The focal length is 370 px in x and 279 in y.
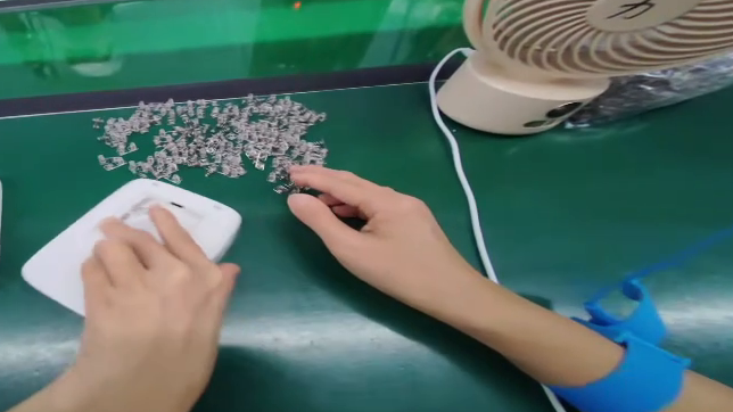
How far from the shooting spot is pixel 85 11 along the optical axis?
756mm

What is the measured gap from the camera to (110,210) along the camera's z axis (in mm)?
206

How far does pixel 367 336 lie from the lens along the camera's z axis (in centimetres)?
25.3

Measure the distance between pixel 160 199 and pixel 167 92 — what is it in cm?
54.8

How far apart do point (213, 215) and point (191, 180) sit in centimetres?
5.7

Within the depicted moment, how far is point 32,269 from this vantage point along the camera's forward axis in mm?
155

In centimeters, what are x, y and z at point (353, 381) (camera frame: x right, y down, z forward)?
(-1.0, 12.3, 23.4)

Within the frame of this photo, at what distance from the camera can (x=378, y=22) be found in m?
0.74

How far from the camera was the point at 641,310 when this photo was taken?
0.27 meters

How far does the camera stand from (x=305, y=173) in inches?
10.47

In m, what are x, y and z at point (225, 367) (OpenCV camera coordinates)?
(-0.071, 0.119, 0.207)

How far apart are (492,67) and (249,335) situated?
0.31 m

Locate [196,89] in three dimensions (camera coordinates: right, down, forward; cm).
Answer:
(-30.1, -31.2, 67.4)

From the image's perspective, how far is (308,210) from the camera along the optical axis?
247mm

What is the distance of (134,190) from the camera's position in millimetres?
223
